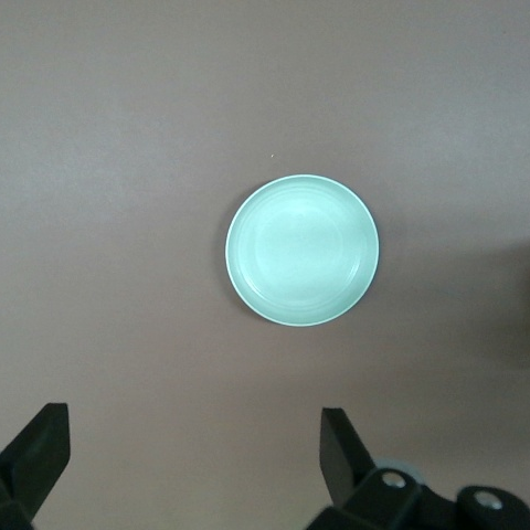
How wide is the mint-green plate at (303,234), so I know how far to open the claw?
Somewhere near 18.3 centimeters.
Guess how far the mint-green plate at (303,234) is from the lens.
I'd estimate 53.1 centimeters.
